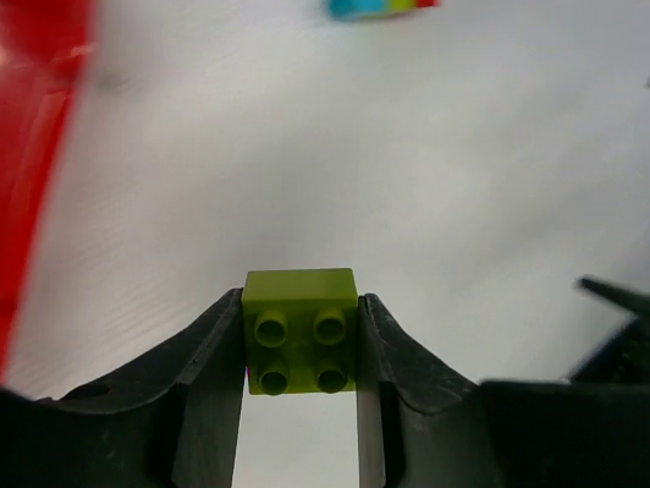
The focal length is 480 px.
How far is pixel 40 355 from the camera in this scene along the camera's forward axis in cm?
25.5

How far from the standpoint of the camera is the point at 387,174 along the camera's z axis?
1.140 ft

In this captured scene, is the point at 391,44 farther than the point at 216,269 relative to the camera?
Yes

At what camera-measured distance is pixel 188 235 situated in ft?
0.927

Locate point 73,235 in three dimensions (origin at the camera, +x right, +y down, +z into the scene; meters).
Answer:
(-0.134, -0.005, 0.251)

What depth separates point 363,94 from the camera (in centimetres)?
32.2

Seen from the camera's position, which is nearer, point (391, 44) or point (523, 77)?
point (391, 44)

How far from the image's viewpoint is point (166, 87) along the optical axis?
25.8cm

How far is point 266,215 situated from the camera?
0.306 m

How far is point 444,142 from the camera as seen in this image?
0.368 metres

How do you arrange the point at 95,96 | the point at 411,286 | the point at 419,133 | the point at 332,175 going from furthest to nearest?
the point at 411,286
the point at 419,133
the point at 332,175
the point at 95,96

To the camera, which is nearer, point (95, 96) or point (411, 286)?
point (95, 96)

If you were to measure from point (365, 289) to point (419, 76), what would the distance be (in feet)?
0.522

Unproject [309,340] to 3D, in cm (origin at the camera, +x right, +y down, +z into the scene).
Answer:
(-0.4, 2.6, 13.1)

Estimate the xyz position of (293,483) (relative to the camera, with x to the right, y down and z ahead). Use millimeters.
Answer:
(-24, 187, 368)

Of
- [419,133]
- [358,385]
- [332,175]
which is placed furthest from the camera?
[419,133]

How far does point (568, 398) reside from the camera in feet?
0.112

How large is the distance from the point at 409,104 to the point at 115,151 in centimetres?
20.2

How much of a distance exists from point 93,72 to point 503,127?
309 mm

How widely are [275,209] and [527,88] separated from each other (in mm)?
246

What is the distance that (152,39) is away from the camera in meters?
0.249

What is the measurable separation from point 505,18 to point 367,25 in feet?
0.429

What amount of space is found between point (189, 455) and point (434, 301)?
34.1 centimetres
